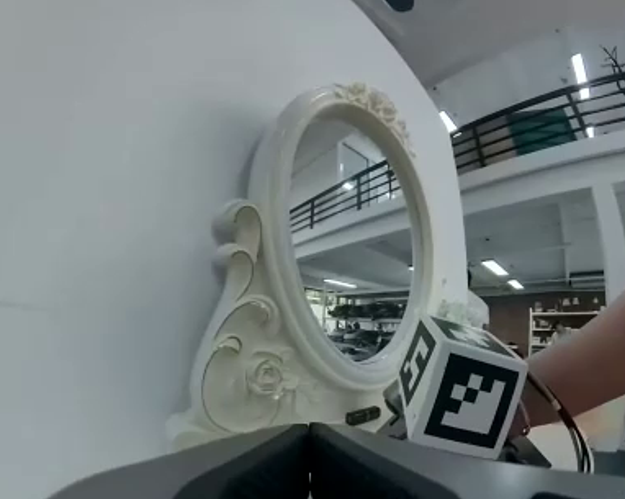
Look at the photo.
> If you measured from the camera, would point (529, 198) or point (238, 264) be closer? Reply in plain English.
That would be point (238, 264).
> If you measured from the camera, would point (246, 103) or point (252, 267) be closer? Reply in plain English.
That would be point (252, 267).
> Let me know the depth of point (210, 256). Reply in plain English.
It's about 35.3 cm away.
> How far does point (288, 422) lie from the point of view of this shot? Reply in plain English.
Roughly 31.3 cm from the viewpoint.
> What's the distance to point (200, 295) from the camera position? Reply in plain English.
Roughly 33.2 cm from the viewpoint.
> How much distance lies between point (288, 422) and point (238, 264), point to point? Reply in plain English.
Estimated: 25.2 cm.
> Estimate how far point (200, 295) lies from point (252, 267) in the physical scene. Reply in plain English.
Around 8.8 cm, point to point.
